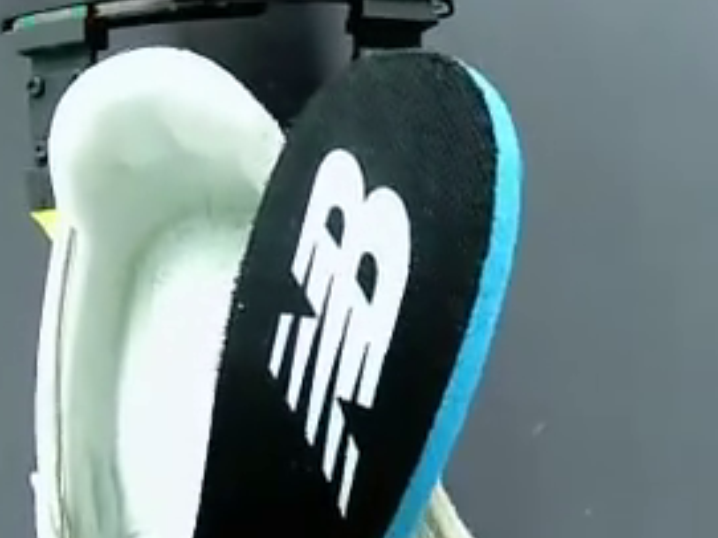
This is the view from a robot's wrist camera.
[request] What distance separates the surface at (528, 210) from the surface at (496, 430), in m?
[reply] I'd say 0.085 meters.
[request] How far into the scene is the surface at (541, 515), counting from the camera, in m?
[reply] The camera is 0.174 meters from the surface at (541, 515).
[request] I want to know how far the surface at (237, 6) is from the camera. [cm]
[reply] Its depth is about 15.6 centimeters.
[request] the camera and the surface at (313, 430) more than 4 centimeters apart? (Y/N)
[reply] Y
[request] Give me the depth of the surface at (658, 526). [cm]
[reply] 17.2 centimeters from the camera.
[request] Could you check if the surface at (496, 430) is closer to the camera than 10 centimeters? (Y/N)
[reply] N
